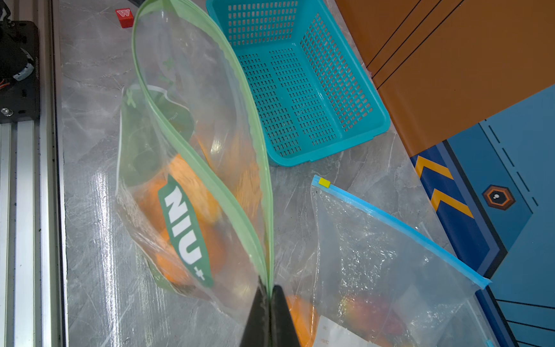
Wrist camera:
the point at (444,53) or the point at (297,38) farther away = the point at (297,38)
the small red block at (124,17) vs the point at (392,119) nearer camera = the small red block at (124,17)
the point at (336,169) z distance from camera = 48.1cm
